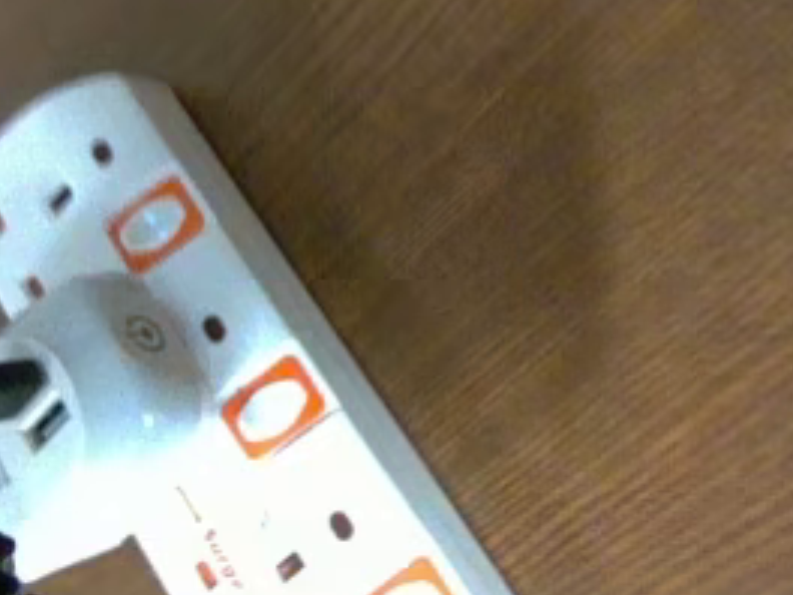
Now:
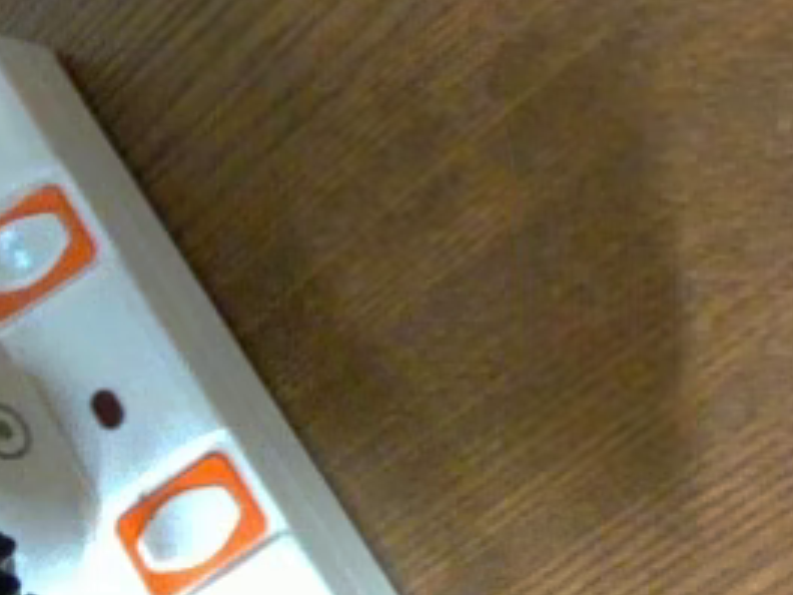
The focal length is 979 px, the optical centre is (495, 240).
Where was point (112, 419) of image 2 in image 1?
[217, 336]
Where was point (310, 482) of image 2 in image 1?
[357, 381]
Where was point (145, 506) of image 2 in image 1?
[241, 395]
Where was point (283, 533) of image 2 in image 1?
[336, 411]
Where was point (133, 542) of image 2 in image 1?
[233, 420]
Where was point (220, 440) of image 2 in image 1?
[292, 348]
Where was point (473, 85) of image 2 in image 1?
[462, 89]
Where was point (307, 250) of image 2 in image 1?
[352, 217]
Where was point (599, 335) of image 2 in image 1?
[557, 262]
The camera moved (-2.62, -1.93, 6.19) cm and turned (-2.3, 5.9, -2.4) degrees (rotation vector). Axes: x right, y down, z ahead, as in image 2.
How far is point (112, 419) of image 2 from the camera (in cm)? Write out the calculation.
Match in image 1: (217, 336)
Lens distortion: small
With the camera's turn undone = (217, 336) rotated by (2.3, -5.9, 2.4) degrees = (102, 285)
Shift in y = 285 - 419 = -134 px
Pixels from centre = 285 - 240 = 45 px
Depth = (focal length × move down - pixels from centre × move ahead) / shift = (979 × (-1.93) - 45 × 6.19) / (-134) = (-1889.47 - 278.55) / (-134) = -2168.02 / (-134) = 16.2 cm
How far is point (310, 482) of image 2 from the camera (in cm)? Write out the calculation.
Match in image 1: (357, 381)
Lens distortion: small
With the camera's turn undone = (357, 381) rotated by (2.3, -5.9, 2.4) degrees = (248, 335)
Shift in y = 335 - 482 = -147 px
Pixels from centre = 335 - 240 = 95 px
Depth = (focal length × move down - pixels from centre × move ahead) / shift = (979 × (-1.93) - 95 × 6.19) / (-147) = (-1889.47 - 588.05) / (-147) = -2477.52 / (-147) = 16.9 cm
